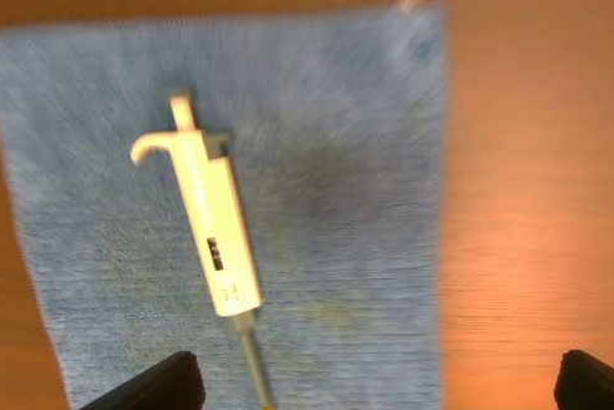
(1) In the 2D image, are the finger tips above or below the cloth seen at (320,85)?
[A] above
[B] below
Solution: B
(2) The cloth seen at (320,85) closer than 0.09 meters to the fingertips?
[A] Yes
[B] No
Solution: B
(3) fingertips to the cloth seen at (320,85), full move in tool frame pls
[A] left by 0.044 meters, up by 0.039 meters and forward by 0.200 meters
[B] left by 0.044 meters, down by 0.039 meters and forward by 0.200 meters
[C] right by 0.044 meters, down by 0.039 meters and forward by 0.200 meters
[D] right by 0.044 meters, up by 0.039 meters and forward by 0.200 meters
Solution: A
